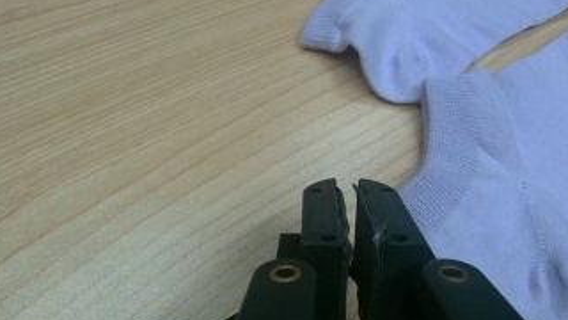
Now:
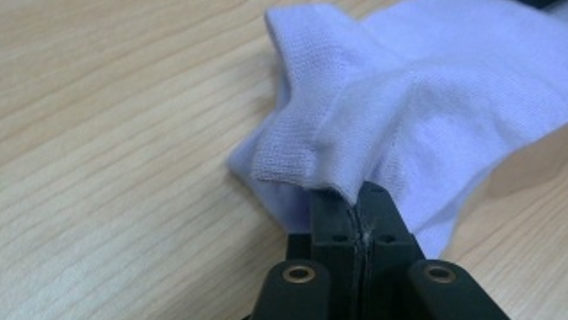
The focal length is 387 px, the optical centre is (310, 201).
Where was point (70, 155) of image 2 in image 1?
[242, 186]
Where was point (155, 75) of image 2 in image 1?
[312, 112]
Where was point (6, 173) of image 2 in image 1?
[189, 201]
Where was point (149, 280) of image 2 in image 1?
hidden
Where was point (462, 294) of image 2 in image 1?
on the gripper
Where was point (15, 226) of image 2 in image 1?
[200, 252]
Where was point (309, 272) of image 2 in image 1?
on the gripper
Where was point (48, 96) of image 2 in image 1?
[220, 130]
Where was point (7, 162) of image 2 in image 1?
[190, 191]
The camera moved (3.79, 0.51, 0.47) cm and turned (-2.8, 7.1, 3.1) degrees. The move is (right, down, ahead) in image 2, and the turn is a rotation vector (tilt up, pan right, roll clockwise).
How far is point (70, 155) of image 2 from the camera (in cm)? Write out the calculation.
In image 1: (242, 186)
Lens distortion: small
Corrected for the turn = (242, 186) rotated by (2.8, -7.1, -3.1) degrees = (190, 171)
Parallax in x = 190 - 70 = 120 px
Pixels from centre = 190 - 310 = -120 px
Depth = (focal length × move right - pixels from centre × move ahead) / parallax = (387 × 3.79 - (-120) × 0.47) / 120 = (1466.73 - (-56.4)) / 120 = 1523.13 / 120 = 12.7 cm
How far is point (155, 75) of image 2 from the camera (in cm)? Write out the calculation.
In image 1: (312, 112)
Lens distortion: small
Corrected for the turn = (312, 112) rotated by (2.8, -7.1, -3.1) degrees = (258, 92)
Parallax in x = 258 - 155 = 103 px
Pixels from centre = 258 - 310 = -52 px
Depth = (focal length × move right - pixels from centre × move ahead) / parallax = (387 × 3.79 - (-52) × 0.47) / 103 = (1466.73 - (-24.44)) / 103 = 1491.17 / 103 = 14.5 cm
